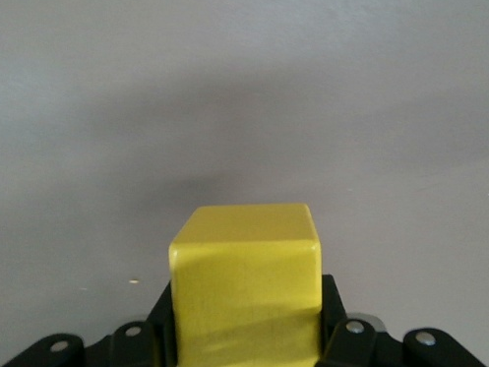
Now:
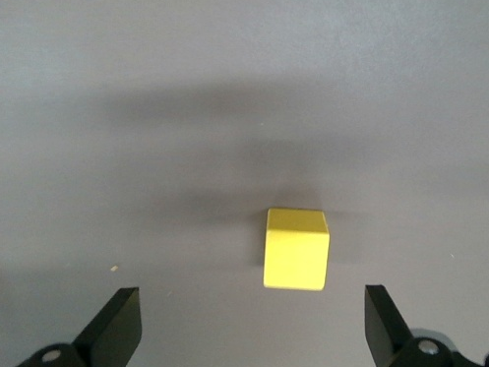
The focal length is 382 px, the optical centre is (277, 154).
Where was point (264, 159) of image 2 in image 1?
[267, 133]
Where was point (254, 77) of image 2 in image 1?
[237, 44]
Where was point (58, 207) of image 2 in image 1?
[60, 229]
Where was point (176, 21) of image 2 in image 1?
out of view
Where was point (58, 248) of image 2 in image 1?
[70, 272]
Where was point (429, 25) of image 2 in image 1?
out of view
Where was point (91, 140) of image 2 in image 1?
[77, 150]
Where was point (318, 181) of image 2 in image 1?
[330, 144]
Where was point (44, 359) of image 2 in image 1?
on the gripper
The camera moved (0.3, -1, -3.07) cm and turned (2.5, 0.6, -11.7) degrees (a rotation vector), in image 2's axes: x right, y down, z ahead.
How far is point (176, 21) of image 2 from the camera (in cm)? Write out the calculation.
Match in image 1: out of view, so can't triangulate
Depth by eye ~ 30.4 cm
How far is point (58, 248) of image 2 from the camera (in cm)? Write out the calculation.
Match in image 1: (70, 272)
Lens distortion: small
With the camera's turn undone = (70, 272) rotated by (-2.5, -0.6, 11.7) degrees = (41, 245)
Disparity in x = 41 - 58 = -17 px
Pixels from centre = 41 - 277 = -236 px
Depth = (focal length * move right - pixels from centre * move ahead) / disparity = (382 * 0.3 - (-236) * (-3.07)) / (-17) = (114.6 - 724.52) / (-17) = -609.92 / (-17) = 35.9 cm
